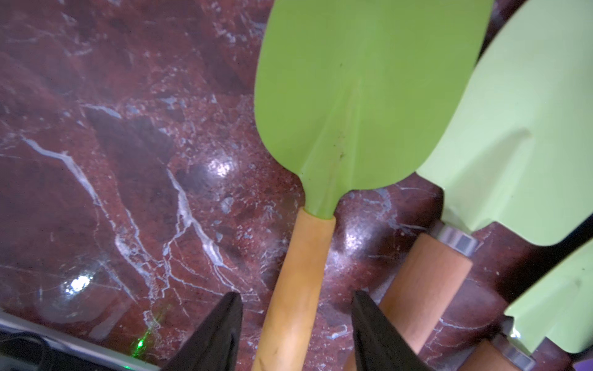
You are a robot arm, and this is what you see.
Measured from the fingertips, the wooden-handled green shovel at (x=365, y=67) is 9.5 cm away.
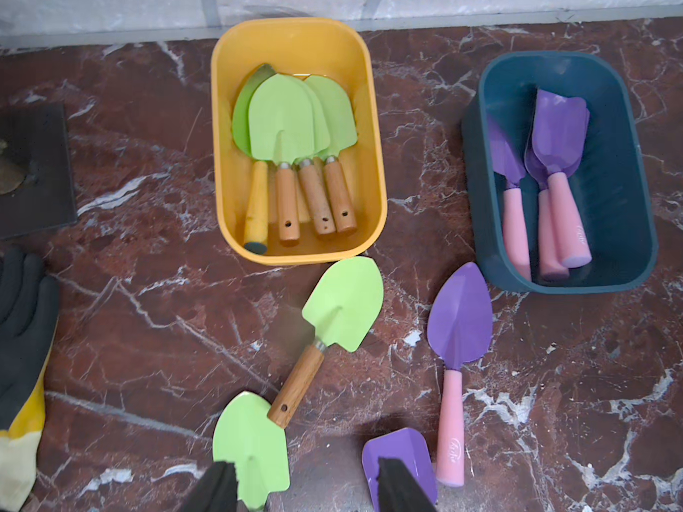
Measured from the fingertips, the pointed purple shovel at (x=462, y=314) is 33.1 cm away.
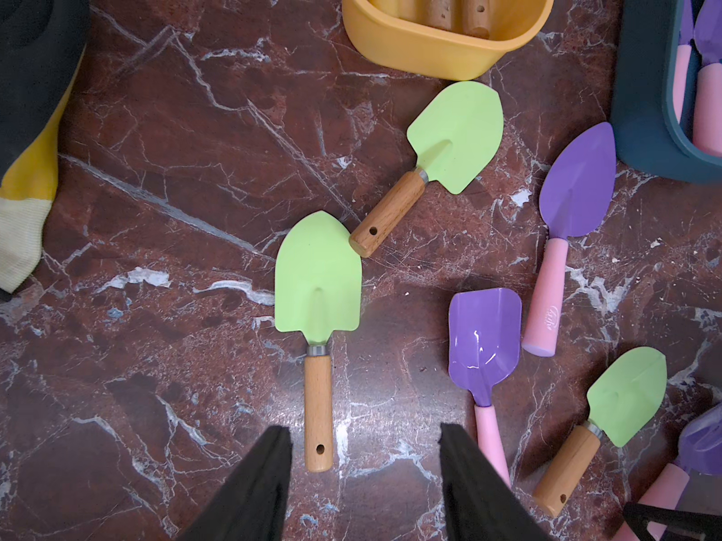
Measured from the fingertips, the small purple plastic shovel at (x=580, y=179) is 31.6 cm away.
